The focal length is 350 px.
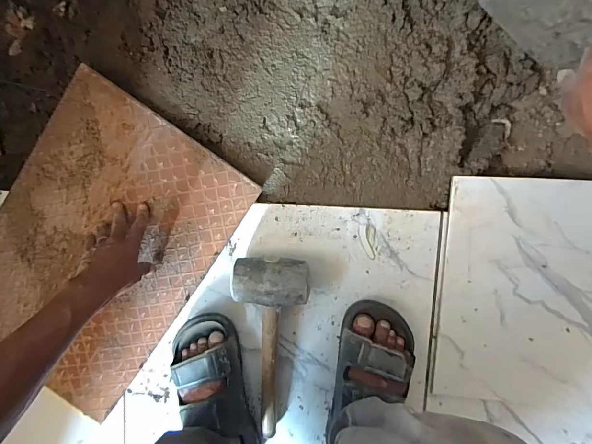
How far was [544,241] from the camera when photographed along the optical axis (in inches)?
20.82

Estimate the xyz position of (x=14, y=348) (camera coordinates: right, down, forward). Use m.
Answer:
(-0.278, 0.124, 0.330)

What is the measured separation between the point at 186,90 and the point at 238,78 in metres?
0.086

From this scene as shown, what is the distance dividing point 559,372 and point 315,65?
0.594 meters

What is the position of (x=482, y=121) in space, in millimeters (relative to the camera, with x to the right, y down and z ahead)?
(288, -156, 553)

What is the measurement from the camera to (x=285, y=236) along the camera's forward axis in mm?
551

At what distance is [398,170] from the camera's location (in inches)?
21.39

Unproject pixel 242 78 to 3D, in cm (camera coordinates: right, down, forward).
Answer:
(-8.4, -22.3, 52.8)

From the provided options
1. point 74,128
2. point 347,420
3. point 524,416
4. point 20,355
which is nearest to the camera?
point 20,355

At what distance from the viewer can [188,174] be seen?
1.731 ft

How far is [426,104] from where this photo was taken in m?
0.527

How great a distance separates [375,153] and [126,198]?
1.298 feet

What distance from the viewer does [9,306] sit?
1.848 feet

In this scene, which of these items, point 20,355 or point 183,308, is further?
point 183,308

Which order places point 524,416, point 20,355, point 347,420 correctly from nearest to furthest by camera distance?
1. point 20,355
2. point 347,420
3. point 524,416

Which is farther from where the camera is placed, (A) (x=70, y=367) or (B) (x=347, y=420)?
(A) (x=70, y=367)

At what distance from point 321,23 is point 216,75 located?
176mm

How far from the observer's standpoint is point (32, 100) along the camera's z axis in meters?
0.565

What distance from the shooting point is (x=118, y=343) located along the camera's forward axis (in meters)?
0.569

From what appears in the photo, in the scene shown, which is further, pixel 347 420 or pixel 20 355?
pixel 347 420

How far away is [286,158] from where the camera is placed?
0.544 metres

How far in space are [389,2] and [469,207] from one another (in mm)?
322

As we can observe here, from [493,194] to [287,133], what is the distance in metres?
0.316
